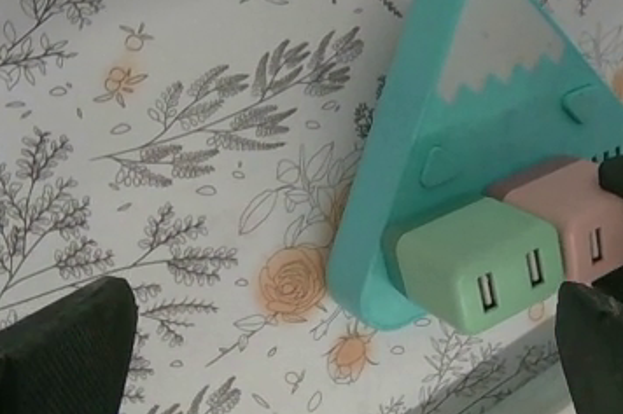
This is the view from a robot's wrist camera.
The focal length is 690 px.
After a vertical cut through the gripper's center, which piece, left or right, should I keep to hold on to the teal power strip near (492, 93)?
A) left
B) right
Answer: B
For 'the gripper does not have the teal power strip on its ___ side' to be accurate in the camera view, which word goes in the blank, right or left?
A) left
B) right
Answer: A
If y counts upward from the bottom of the image, does max(y of the pale green plug, y of the teal power strip) equal the y of the pale green plug?
A) no
B) yes
Answer: A
Tearing strips off a print of this image starting at its top, which of the teal power strip or the pale green plug is torn away first?
A) the teal power strip
B) the pale green plug
Answer: A
